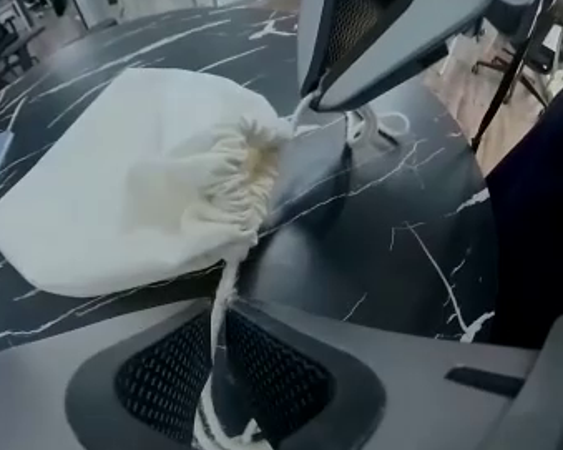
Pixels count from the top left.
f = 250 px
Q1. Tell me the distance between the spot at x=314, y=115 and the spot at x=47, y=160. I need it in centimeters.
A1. 30

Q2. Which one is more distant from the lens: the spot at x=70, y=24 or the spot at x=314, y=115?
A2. spot at x=70, y=24

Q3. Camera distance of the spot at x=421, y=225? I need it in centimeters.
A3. 20

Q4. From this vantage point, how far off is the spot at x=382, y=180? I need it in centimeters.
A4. 22

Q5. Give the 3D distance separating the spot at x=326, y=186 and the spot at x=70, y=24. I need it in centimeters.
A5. 317

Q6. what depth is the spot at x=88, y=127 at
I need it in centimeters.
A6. 21

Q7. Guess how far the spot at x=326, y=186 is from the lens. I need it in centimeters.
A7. 21

